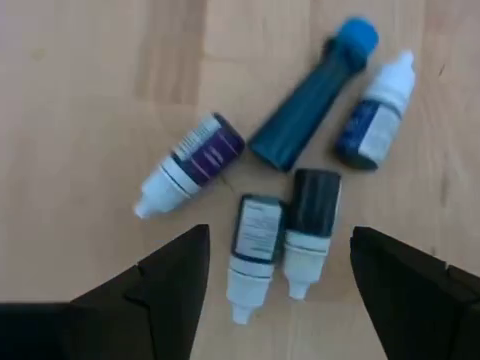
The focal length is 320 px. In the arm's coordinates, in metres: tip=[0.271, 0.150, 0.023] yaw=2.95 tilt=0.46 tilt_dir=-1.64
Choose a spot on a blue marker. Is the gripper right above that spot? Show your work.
Blue marker: pixel (311, 105)
Spot straight below the gripper: (278, 233)
Gap right in the picture ≈ 0.013 m
Gap up in the picture ≈ 0.049 m
Picture right, in the arm's axes = (cos(yaw), sin(yaw)) = (cos(2.95), sin(2.95)) = (-0.982, 0.190)
Picture up, in the arm's axes = (-sin(yaw), cos(yaw)) = (-0.190, -0.982)
Move = gap right × picture right + gap up × picture up = 0.013 × (-0.982, 0.190) + 0.049 × (-0.190, -0.982) = (-0.022, -0.046) m
New position = tip + move = (0.271, 0.150) + (-0.022, -0.046) = (0.249, 0.104) m
Length of the move = √((-0.022)² + (-0.046)²) = 0.051 m
Lined up (within 0.02 m)? 0.051 ≥ 0.02, so no
